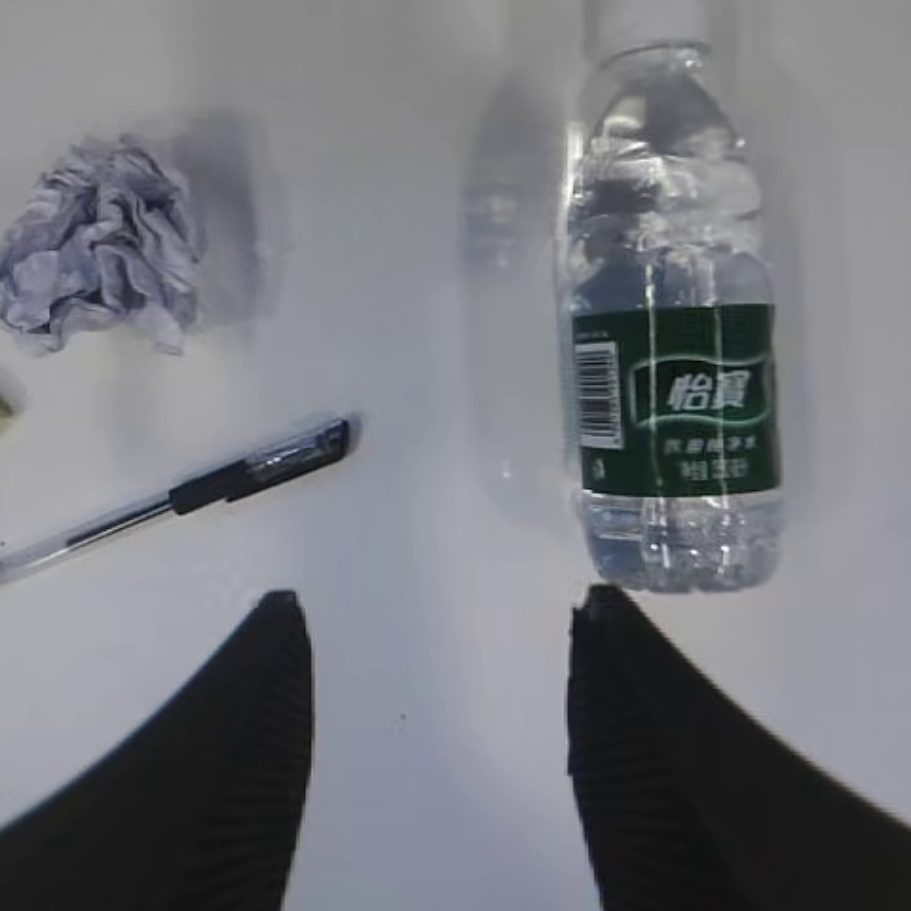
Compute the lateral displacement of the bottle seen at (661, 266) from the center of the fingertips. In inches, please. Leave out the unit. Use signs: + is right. +2.6
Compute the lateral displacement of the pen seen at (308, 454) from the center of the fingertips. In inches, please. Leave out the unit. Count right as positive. -1.6
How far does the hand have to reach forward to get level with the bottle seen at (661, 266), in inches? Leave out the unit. 6.2
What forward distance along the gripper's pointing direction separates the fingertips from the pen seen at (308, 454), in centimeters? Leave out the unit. 19.3
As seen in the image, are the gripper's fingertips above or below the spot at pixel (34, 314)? below
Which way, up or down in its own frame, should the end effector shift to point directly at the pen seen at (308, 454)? down
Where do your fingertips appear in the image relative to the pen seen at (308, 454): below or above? below
